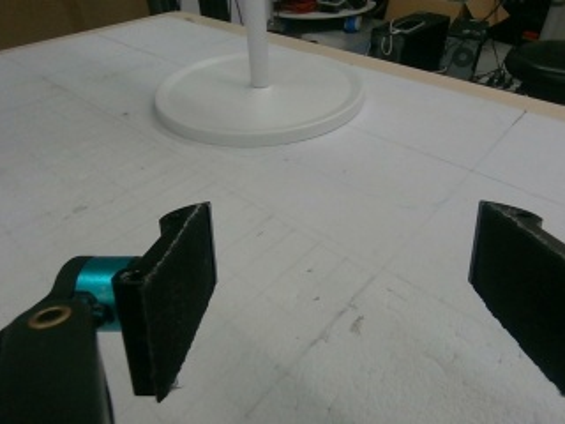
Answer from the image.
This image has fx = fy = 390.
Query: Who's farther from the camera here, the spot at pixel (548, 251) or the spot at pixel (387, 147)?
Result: spot at pixel (387, 147)
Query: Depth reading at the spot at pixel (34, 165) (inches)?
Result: 12.3
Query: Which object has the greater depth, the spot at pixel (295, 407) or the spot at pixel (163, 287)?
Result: spot at pixel (295, 407)
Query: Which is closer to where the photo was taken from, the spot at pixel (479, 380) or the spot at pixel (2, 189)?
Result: spot at pixel (479, 380)
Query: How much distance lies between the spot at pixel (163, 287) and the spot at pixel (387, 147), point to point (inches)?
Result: 10.4
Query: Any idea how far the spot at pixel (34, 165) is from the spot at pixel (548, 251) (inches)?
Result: 13.7
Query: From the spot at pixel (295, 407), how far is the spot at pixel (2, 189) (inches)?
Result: 10.5
